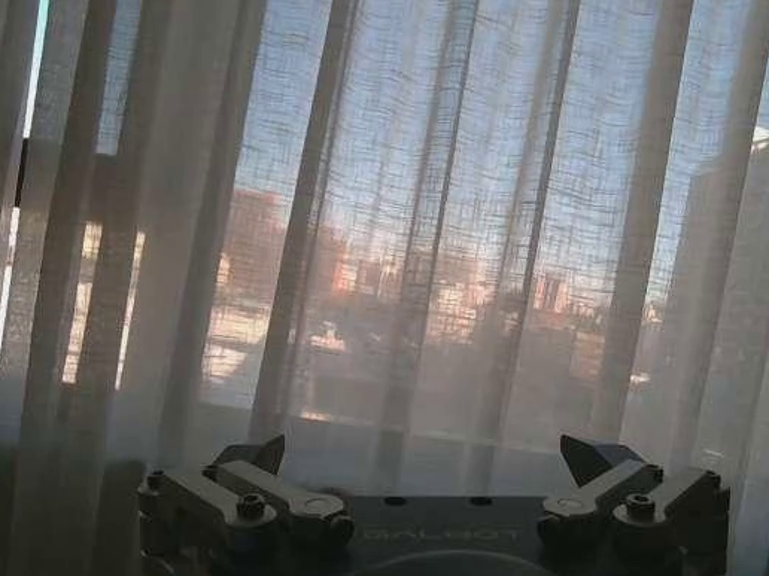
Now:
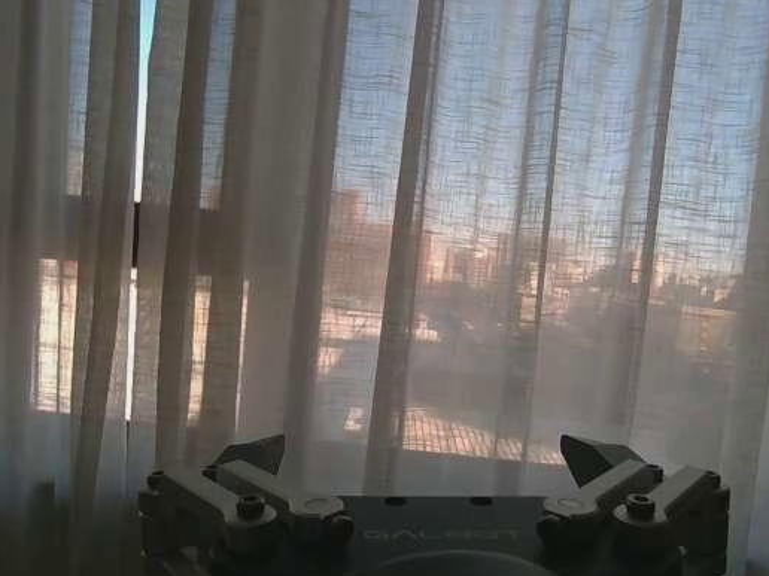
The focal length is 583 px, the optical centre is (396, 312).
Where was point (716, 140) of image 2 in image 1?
[602, 137]
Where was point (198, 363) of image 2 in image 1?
[81, 311]
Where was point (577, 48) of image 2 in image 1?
[484, 35]
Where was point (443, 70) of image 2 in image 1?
[358, 39]
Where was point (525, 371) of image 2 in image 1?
[415, 335]
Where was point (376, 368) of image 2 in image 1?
[269, 323]
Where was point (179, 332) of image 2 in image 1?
[63, 270]
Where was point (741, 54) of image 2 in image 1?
[628, 62]
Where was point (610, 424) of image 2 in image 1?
[491, 391]
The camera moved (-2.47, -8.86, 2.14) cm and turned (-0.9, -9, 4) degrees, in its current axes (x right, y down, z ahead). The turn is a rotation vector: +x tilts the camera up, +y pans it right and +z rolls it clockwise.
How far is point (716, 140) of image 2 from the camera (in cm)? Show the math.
In image 1: (602, 137)
Lens distortion: small
With the camera's turn undone = (602, 137) rotated by (0.9, 9, -4) degrees = (699, 96)
Shift in y = 96 - 140 = -44 px
Pixels from centre = 96 - 312 = -216 px
Depth = (focal length * move down - pixels from centre * move ahead) / shift = (583 * (-8.86) - (-216) * 2.14) / (-44) = (-5165.38 - (-462.24)) / (-44) = -4703.14 / (-44) = 106.9 cm
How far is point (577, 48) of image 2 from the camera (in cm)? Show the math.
In image 1: (484, 35)
Lens distortion: small
With the camera's turn undone = (484, 35) rotated by (0.9, 9, -4) degrees = (561, 5)
Shift in y = 5 - 48 = -43 px
Pixels from centre = 5 - 312 = -307 px
Depth = (focal length * move down - pixels from centre * move ahead) / shift = (583 * (-8.86) - (-307) * 2.14) / (-43) = (-5165.38 - (-656.98)) / (-43) = -4508.4 / (-43) = 104.8 cm
